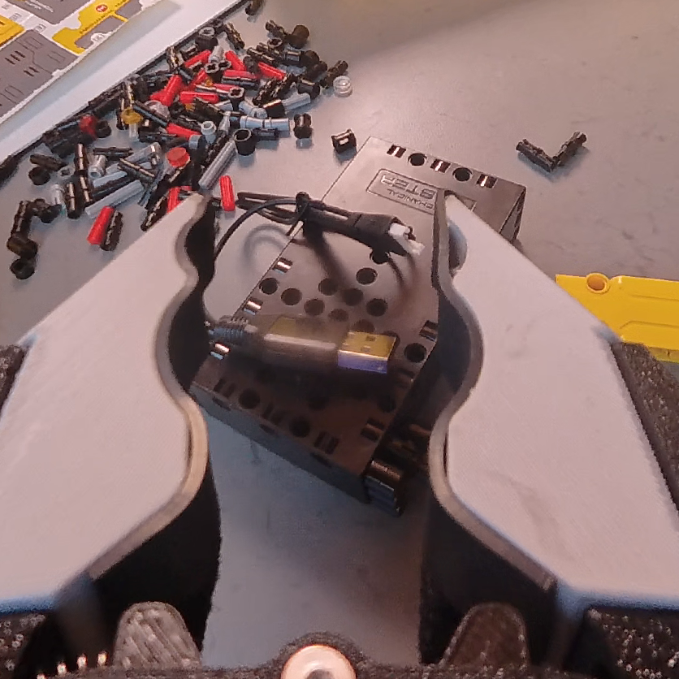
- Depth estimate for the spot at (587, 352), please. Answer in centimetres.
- 9.4 cm
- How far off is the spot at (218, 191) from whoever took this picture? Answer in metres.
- 0.248 m
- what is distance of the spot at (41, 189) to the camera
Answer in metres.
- 0.260 m
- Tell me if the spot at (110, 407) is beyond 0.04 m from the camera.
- yes
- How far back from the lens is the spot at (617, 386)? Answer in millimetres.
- 88 mm
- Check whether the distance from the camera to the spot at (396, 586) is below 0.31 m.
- yes
